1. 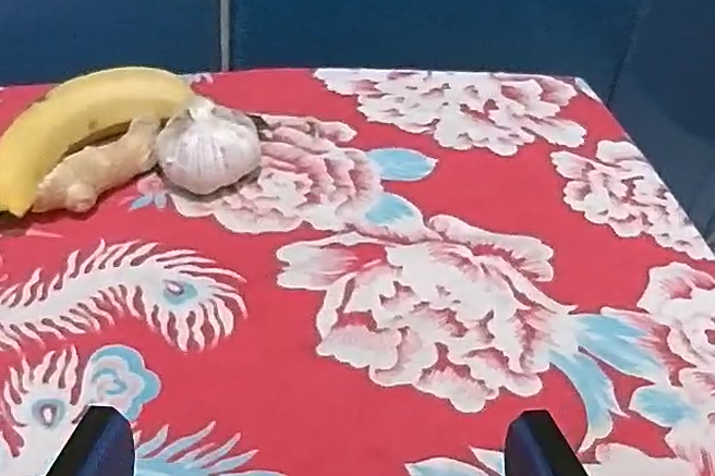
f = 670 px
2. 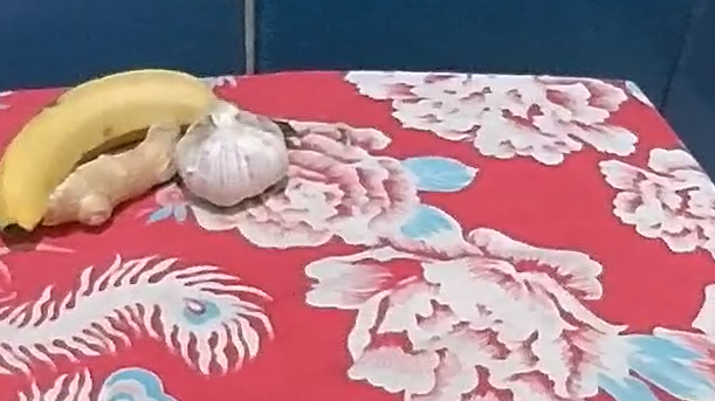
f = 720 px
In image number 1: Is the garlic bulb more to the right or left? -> Left.
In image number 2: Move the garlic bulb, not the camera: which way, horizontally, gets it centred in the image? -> Right.
